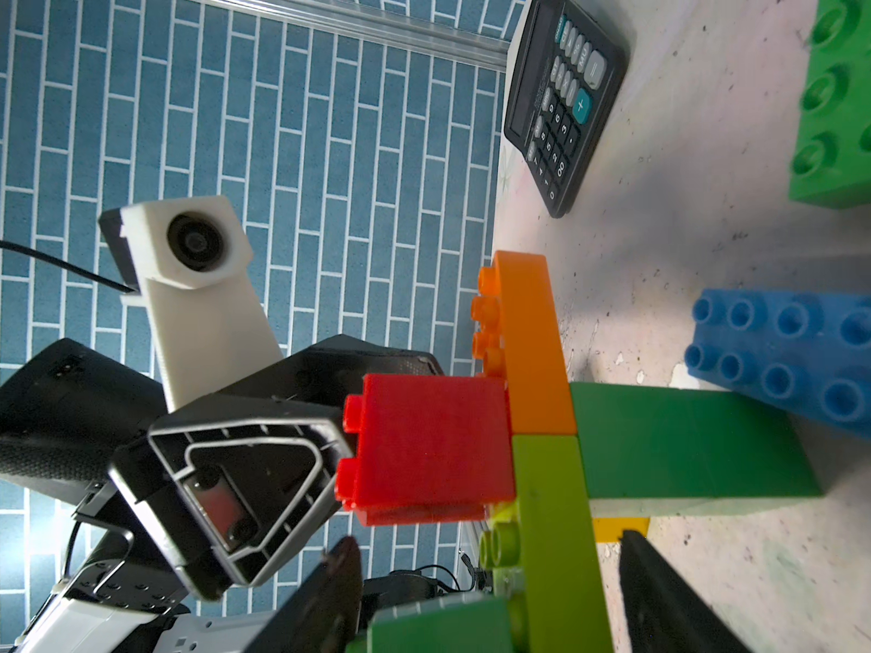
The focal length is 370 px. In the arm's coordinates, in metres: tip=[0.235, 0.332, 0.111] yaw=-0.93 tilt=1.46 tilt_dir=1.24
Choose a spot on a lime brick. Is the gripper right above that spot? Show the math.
Lime brick: at (549, 509)
Where the gripper would land: (808, 552)
Gap right in the picture ≈ 0.012 m (as if seen from straight overhead; perspective puts the point's pixel left of the landing spot)
Gap up in the picture ≈ 0.007 m
Picture right, in the arm's axes = (cos(yaw), sin(yaw)) = (cos(-0.93), sin(-0.93)) = (0.598, -0.802)
Picture up, in the arm's axes = (-sin(yaw), cos(yaw)) = (0.802, 0.598)
Move = gap right · picture right + gap up · picture up = 0.012 · (0.598, -0.802) + 0.007 · (0.802, 0.598) = (0.013, -0.005) m
Target = tip + move = (0.235, 0.332) + (0.013, -0.005) = (0.248, 0.327) m
Distance to move = √(0.013² + (-0.005)²) = 0.014 m
Lined up (within 0.02 m)? 0.014 < 0.02, so yes
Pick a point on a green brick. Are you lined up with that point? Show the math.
Green brick: at (689, 447)
Where the gripper would land: (808, 552)
Gap right in the picture ≈ 0.009 m (as if seen from straight overhead; perspective puts the point's pixel left of the landing spot)
Gap up in the picture ≈ 0.026 m
Picture right, in the arm's axes = (cos(yaw), sin(yaw)) = (cos(-0.93), sin(-0.93)) = (0.598, -0.802)
Picture up, in the arm's axes = (-sin(yaw), cos(yaw)) = (0.802, 0.598)
Move = gap right · picture right + gap up · picture up = 0.009 · (0.598, -0.802) + 0.026 · (0.802, 0.598) = (0.026, 0.008) m
Target = tip + move = (0.235, 0.332) + (0.026, 0.008) = (0.261, 0.340) m
Distance to move = √(0.026² + 0.008²) = 0.027 m
Lined up (within 0.02 m)? 0.027 ≥ 0.02, so no
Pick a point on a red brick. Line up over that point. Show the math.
Red brick: at (429, 447)
Where the gripper would land: (808, 552)
Gap right in the picture ≈ 0.009 m (as if seen from straight overhead; perspective puts the point's pixel left of the landing spot)
Gap up in the picture ≈ 0.021 m
Picture right, in the arm's axes = (cos(yaw), sin(yaw)) = (cos(-0.93), sin(-0.93)) = (0.598, -0.802)
Picture up, in the arm's axes = (-sin(yaw), cos(yaw)) = (0.802, 0.598)
Move = gap right · picture right + gap up · picture up = 0.009 · (0.598, -0.802) + 0.021 · (0.802, 0.598) = (0.022, 0.005) m
Target = tip + move = (0.235, 0.332) + (0.022, 0.005) = (0.257, 0.337) m
Distance to move = √(0.022² + 0.005²) = 0.023 m
Lined up to begin with (within 0.02 m)? 0.023 ≥ 0.02, so no
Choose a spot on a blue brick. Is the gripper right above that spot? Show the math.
Blue brick: at (836, 366)
Where the gripper would land: (808, 552)
Gap right in the picture ≈ 0.039 m
Gap up in the picture ≈ 0.038 m
Picture right, in the arm's axes = (cos(yaw), sin(yaw)) = (cos(-0.93), sin(-0.93)) = (0.598, -0.802)
Picture up, in the arm's axes = (-sin(yaw), cos(yaw)) = (0.802, 0.598)
Move = gap right · picture right + gap up · picture up = 0.039 · (0.598, -0.802) + 0.038 · (0.802, 0.598) = (0.054, -0.009) m
Target = tip + move = (0.235, 0.332) + (0.054, -0.009) = (0.289, 0.323) m
Distance to move = √(0.054² + (-0.009)²) = 0.055 m
Lined up (within 0.02 m)? 0.055 ≥ 0.02, so no
